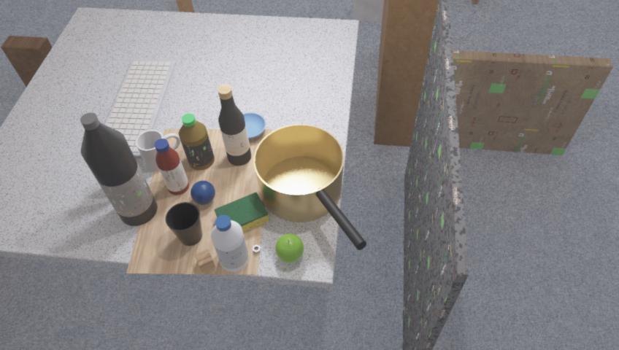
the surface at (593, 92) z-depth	6 ft
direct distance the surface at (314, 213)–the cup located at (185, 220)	1 ft
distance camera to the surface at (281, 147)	4 ft
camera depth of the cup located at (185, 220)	4 ft
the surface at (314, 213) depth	4 ft
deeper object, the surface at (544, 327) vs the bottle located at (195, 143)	the surface at (544, 327)
